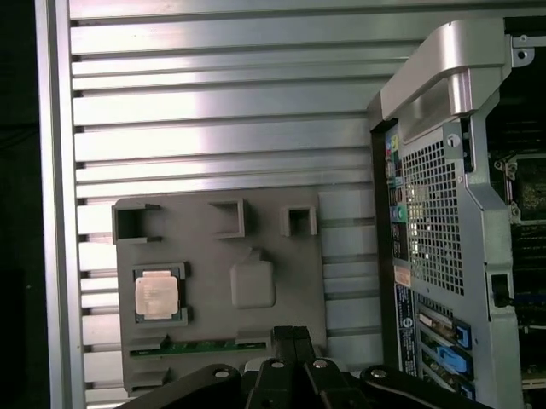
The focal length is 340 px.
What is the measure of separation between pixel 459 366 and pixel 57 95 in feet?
1.50

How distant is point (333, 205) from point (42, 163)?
0.32m

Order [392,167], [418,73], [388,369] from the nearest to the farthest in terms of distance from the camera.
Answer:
[388,369], [418,73], [392,167]

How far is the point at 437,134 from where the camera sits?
250 mm

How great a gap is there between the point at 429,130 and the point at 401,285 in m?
0.17

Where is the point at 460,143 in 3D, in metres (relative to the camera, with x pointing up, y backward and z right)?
(0.042, -0.220, 0.123)

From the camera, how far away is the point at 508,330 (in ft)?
0.66

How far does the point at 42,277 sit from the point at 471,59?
139.2 centimetres

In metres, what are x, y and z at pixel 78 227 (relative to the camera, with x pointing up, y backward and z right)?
(-0.022, -0.367, -0.210)

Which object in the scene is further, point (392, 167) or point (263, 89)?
point (263, 89)

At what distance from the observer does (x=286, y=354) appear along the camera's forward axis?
5.19 inches

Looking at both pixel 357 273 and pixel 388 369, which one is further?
pixel 357 273

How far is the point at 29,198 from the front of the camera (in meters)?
1.19

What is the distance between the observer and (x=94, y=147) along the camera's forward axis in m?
0.37

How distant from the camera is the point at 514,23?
8.13 inches

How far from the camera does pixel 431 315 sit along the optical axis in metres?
0.30

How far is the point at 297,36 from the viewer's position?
1.239 ft

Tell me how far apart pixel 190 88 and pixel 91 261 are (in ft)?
0.72

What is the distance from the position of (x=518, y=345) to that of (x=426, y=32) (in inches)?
13.17

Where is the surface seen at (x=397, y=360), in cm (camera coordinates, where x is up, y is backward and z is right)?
(-16.0, -35.3, 13.2)

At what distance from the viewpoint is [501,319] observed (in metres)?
0.20

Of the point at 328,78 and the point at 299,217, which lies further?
the point at 328,78

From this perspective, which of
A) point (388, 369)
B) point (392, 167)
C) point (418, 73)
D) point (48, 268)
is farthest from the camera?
point (48, 268)
